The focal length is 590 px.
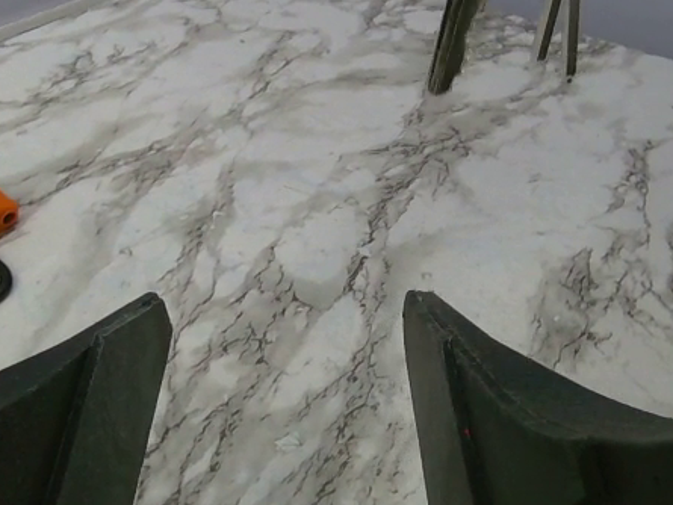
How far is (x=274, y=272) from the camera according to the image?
0.321 metres

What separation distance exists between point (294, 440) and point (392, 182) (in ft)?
0.621

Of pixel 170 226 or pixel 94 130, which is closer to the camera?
pixel 170 226

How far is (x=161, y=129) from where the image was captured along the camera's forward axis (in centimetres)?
41.4

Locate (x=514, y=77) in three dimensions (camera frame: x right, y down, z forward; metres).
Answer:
(0.149, -0.146, 0.495)

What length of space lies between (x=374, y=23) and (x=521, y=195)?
268mm

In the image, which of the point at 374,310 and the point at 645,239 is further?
the point at 645,239

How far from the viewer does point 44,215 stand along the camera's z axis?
343mm

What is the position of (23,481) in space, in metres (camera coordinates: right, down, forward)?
(-0.040, 0.029, 0.074)

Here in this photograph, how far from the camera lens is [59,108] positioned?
0.427 metres

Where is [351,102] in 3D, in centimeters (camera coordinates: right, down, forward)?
(1.1, -11.6, 45.3)

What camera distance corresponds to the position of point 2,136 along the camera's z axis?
0.398 metres

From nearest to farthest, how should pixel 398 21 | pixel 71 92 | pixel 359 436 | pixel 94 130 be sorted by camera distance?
pixel 359 436 < pixel 94 130 < pixel 71 92 < pixel 398 21

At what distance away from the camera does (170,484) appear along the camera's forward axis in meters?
0.236

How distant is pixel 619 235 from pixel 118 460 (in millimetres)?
330

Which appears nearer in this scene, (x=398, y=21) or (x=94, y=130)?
(x=94, y=130)

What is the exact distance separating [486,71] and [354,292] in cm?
27.9

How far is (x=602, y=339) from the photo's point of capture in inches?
11.89

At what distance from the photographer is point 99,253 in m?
0.323

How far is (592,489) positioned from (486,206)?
0.329 m

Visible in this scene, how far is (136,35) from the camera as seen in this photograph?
51.8 centimetres

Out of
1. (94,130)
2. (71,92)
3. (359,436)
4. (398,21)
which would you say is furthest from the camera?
(398,21)

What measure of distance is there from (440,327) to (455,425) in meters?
0.022
